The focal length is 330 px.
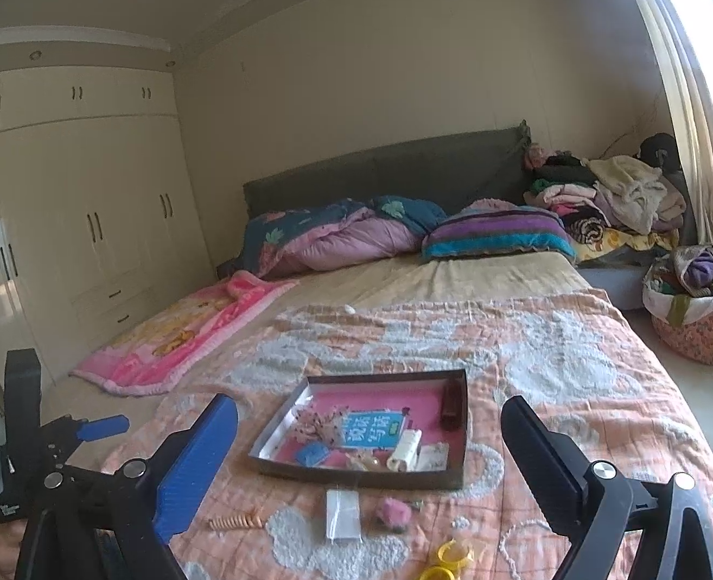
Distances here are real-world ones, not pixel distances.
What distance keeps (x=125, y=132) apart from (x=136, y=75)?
64.5 cm

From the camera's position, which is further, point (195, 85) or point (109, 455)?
point (195, 85)

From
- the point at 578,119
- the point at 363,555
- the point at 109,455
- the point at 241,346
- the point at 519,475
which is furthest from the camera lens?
the point at 578,119

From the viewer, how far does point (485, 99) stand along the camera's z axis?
1932 millimetres

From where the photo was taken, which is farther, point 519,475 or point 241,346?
point 241,346

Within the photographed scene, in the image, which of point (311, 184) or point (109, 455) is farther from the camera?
point (311, 184)

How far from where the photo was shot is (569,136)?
5.853ft

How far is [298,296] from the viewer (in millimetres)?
1307

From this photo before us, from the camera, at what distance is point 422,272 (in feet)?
4.075

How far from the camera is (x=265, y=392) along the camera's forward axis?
0.651 metres

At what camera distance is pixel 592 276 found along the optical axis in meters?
1.320

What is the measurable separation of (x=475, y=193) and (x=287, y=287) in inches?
52.62

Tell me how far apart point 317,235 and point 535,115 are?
173.4 centimetres

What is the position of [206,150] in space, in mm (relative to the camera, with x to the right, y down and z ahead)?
(-1396, -1302, 2682)

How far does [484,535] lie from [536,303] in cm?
62.0

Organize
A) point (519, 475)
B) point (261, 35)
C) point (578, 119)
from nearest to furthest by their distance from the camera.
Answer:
point (519, 475)
point (578, 119)
point (261, 35)

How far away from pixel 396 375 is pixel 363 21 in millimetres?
2667

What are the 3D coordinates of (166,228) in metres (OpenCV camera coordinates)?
(-1.682, -0.556, 2.572)

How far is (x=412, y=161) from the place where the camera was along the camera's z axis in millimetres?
2106

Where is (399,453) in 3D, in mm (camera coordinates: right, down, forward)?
(52, 200, 372)

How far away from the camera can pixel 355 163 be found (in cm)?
224.5

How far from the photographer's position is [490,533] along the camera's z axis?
0.265m

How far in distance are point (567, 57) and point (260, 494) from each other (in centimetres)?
281.7
